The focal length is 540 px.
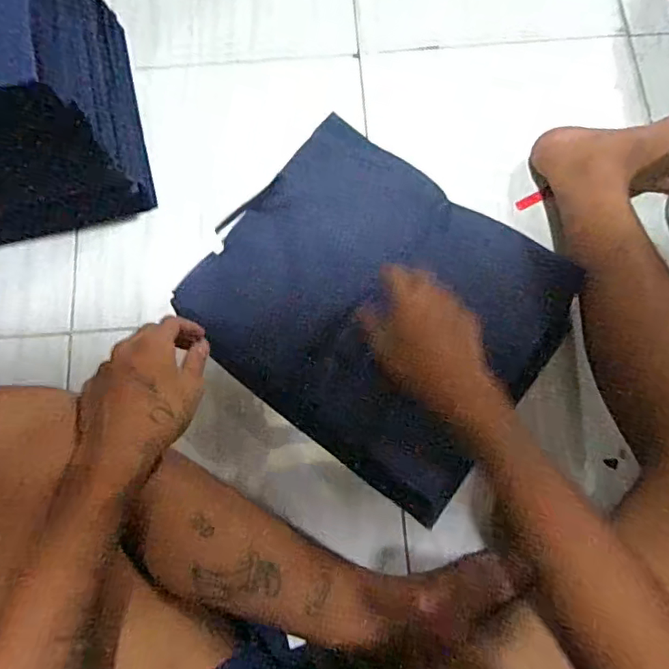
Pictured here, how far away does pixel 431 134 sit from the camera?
74.8 centimetres

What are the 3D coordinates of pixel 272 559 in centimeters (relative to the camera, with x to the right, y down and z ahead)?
(-5.4, 19.6, 47.5)

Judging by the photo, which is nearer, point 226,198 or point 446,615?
point 446,615

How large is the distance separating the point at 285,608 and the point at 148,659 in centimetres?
11.6

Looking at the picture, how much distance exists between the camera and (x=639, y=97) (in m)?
0.754

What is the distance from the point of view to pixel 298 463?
0.657 metres

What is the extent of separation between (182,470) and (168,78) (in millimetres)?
582

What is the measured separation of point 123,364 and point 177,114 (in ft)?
1.568

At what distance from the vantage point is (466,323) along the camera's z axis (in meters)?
0.639

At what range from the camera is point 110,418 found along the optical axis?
0.392 m

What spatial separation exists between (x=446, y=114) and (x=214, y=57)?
33.9 cm

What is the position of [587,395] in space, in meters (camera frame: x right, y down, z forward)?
(0.300, 0.073, 0.645)

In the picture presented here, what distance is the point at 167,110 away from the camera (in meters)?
0.759

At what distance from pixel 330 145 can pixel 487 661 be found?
0.568 m

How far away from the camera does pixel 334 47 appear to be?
786 millimetres

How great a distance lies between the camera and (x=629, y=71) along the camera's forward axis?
0.768 metres

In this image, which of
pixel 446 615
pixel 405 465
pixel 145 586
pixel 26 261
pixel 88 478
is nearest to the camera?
pixel 88 478

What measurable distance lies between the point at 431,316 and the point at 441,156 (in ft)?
0.777

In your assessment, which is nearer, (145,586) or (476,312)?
(145,586)

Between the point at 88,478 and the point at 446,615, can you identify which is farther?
the point at 446,615

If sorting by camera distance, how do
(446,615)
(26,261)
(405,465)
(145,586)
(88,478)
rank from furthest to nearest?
(26,261), (405,465), (446,615), (145,586), (88,478)

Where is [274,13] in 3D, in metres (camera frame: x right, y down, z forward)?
(-0.088, -0.470, 0.794)

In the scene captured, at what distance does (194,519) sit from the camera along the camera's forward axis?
1.456ft
